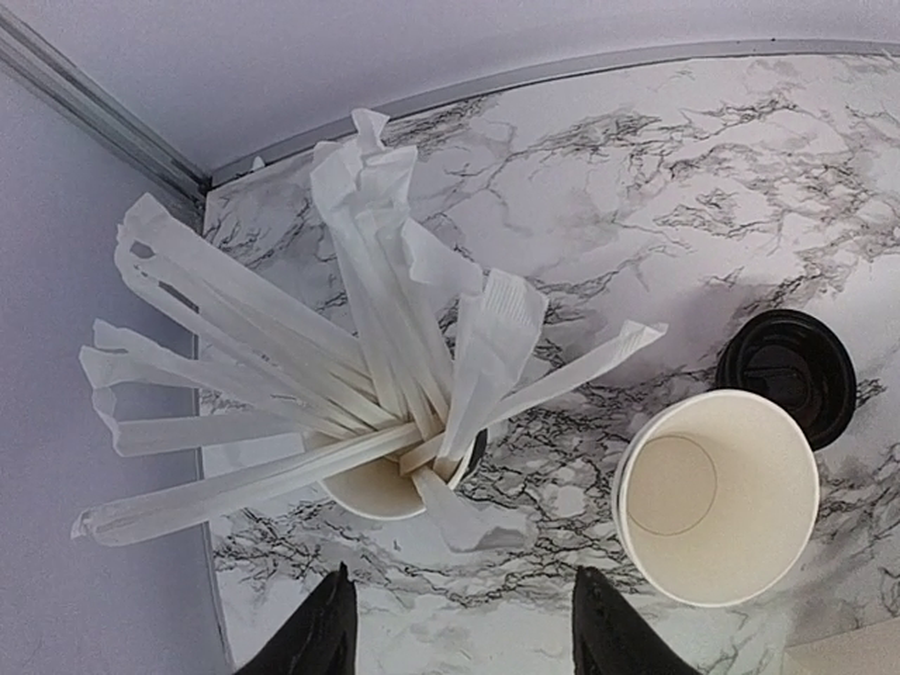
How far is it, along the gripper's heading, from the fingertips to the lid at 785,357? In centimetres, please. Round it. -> around 17 centimetres
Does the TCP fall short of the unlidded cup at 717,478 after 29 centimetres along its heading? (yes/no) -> no
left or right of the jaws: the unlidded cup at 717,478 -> right
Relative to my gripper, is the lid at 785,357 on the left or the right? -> right
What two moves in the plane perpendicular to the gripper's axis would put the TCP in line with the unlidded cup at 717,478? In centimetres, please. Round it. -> right: 16 centimetres; down: 9 centimetres
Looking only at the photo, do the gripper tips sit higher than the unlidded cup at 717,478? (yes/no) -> no
